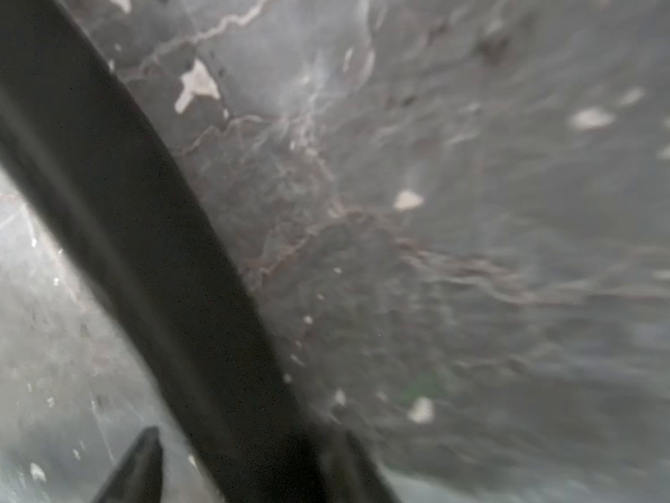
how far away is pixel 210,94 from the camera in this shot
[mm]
72 millimeters
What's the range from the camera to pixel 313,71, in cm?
6.7 centimeters
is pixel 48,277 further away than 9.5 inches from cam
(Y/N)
N
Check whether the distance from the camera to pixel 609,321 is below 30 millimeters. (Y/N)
N
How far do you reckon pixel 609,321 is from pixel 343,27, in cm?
6.2 centimeters
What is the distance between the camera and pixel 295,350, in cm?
9.3 centimeters
